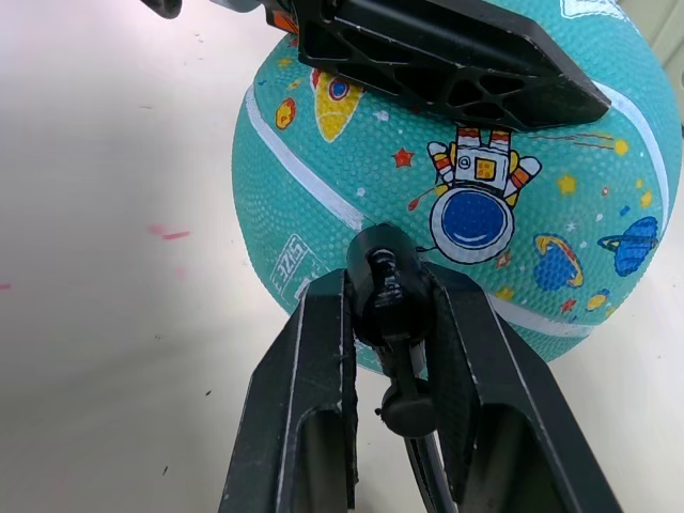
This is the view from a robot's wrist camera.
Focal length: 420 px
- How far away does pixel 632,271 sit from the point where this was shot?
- Its depth is about 0.12 m.
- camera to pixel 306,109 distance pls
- Estimated at 0.12 m.
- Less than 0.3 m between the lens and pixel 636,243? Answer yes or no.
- Yes.
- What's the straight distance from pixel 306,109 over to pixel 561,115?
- Just about 0.07 m.
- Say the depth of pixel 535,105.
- 0.10 m.
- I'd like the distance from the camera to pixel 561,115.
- That's 0.10 m.
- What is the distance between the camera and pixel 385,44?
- Maybe 0.10 m.
